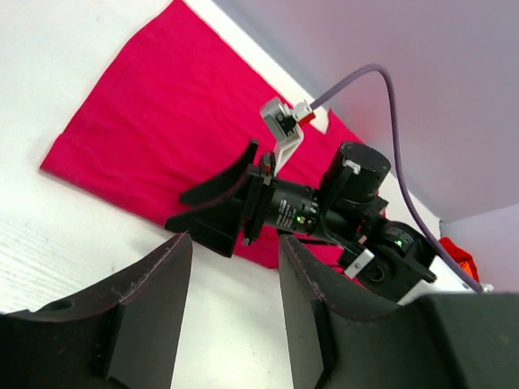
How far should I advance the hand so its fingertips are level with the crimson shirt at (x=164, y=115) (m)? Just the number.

0.333

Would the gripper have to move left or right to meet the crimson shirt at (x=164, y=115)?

left

